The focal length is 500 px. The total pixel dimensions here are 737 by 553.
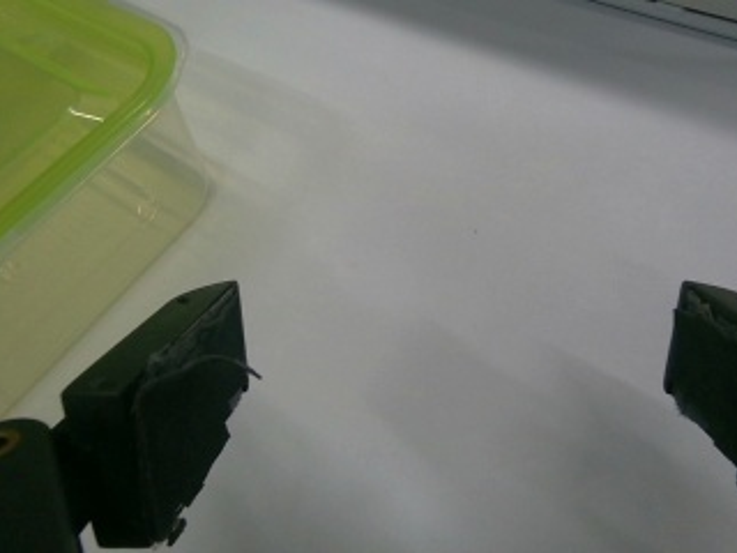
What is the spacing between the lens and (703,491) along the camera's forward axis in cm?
10.4

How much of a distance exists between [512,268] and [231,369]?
8.4 cm

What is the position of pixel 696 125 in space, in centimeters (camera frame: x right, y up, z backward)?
(10.3, 4.8, -14.8)

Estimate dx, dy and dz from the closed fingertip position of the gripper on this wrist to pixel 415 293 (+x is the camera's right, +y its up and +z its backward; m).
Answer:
(-0.005, 0.002, -0.031)

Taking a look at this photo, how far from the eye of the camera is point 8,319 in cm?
16.9

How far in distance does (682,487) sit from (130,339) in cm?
11.5

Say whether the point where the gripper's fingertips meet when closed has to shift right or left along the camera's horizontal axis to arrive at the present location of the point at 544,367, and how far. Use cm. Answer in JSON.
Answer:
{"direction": "right", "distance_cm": 2.6}

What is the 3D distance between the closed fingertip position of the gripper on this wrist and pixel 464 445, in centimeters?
3.6

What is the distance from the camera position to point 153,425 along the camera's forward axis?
0.065 metres

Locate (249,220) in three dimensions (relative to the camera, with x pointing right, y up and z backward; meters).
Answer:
(-0.038, 0.018, -0.167)

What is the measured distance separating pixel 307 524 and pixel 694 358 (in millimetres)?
91

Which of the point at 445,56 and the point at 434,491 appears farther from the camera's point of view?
the point at 445,56

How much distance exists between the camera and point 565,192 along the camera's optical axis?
0.147 metres

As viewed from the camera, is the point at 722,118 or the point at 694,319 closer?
the point at 694,319

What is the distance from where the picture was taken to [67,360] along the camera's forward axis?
0.156 m

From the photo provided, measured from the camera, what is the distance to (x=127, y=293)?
16.3cm

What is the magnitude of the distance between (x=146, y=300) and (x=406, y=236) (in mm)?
83

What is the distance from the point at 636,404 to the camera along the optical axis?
11.5 centimetres

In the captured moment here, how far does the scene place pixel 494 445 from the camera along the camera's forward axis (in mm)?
118

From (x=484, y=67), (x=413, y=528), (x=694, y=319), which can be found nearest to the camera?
(x=694, y=319)

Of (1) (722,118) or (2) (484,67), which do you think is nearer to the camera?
(1) (722,118)

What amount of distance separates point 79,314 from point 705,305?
0.169m

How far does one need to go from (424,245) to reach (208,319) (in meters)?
0.081

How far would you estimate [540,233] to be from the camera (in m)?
0.142

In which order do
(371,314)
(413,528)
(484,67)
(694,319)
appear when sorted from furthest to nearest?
(484,67) > (371,314) > (413,528) > (694,319)

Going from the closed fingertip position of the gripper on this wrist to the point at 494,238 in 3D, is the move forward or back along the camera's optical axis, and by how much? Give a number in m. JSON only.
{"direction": "forward", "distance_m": 0.034}

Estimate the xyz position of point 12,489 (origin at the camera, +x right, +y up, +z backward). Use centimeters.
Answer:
(-3.7, -2.3, -5.6)
